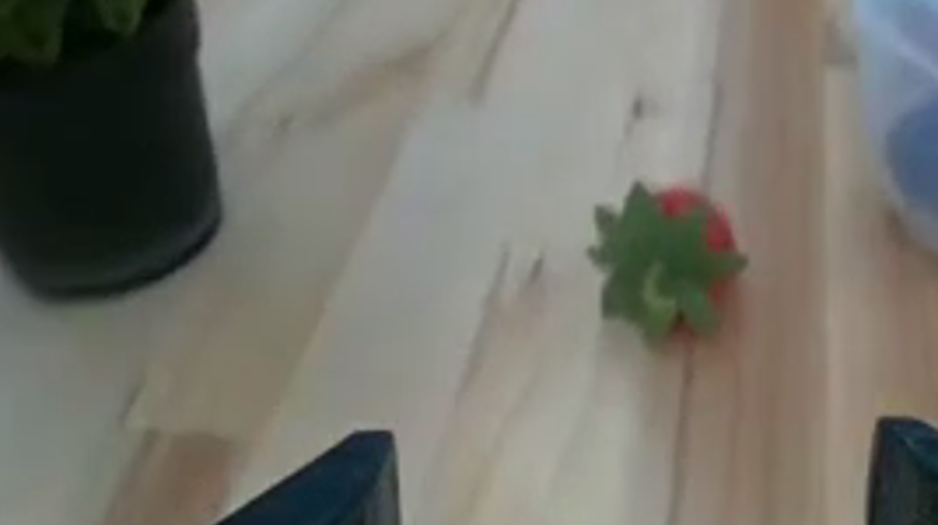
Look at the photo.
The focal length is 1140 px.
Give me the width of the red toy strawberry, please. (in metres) 0.032 metres
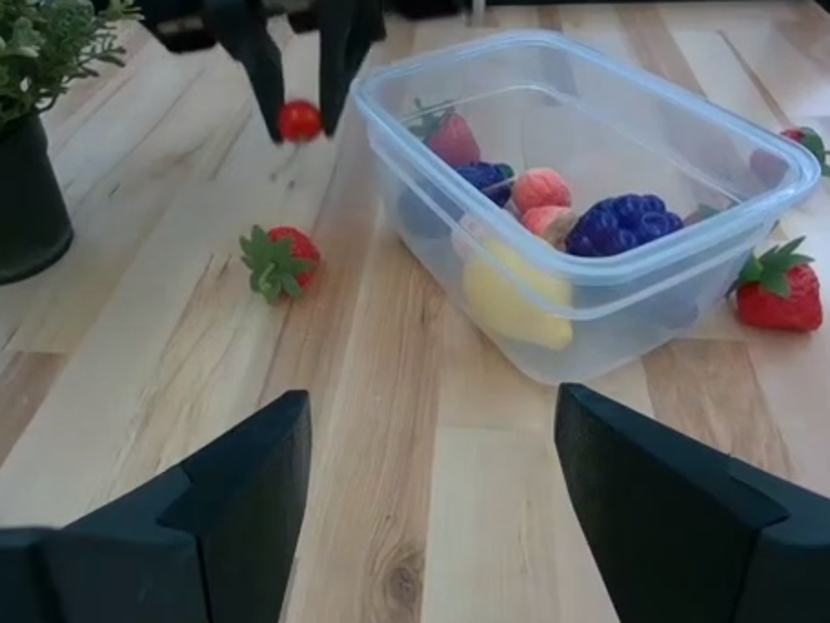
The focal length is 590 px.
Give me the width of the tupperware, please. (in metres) 0.174 metres
